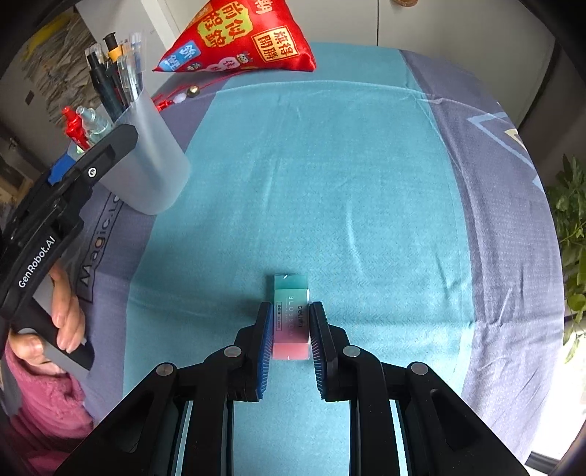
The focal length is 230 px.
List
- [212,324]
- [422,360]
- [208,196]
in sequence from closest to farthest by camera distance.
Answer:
[422,360] → [212,324] → [208,196]

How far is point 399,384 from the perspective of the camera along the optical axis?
0.061 meters

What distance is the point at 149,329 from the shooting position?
0.136 meters

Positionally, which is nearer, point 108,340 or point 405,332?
point 405,332

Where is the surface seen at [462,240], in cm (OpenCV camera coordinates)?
(12.1, -0.7, 12.5)

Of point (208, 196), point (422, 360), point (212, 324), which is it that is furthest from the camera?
point (208, 196)

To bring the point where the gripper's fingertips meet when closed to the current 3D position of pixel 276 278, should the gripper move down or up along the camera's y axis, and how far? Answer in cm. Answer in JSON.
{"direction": "up", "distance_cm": 2.0}

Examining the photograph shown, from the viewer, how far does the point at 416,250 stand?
129mm

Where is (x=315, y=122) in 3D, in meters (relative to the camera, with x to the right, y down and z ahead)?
(0.022, -0.116, 0.180)

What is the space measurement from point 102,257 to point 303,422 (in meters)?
0.224

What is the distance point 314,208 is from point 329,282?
0.052 metres

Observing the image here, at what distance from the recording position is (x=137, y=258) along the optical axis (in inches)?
6.22

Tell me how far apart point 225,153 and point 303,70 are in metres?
0.162

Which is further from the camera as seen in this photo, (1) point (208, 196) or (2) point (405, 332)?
(1) point (208, 196)

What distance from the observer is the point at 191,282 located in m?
0.144

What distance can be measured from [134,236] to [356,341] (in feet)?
0.641

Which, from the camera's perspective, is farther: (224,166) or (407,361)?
(224,166)

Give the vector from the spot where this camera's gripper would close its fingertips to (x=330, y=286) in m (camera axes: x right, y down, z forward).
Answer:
(0.022, -0.015, 0.001)

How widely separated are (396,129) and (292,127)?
9.5 centimetres

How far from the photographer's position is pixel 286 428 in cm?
10.4

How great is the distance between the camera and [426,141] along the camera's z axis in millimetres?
157

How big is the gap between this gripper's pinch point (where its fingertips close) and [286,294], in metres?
0.013

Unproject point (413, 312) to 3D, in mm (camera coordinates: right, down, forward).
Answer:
(72, 37, 116)

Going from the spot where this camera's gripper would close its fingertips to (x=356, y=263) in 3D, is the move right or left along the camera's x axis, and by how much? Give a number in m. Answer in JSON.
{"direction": "right", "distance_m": 0.039}

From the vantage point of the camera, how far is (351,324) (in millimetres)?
120

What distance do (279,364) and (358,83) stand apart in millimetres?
277

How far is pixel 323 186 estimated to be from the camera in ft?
0.509
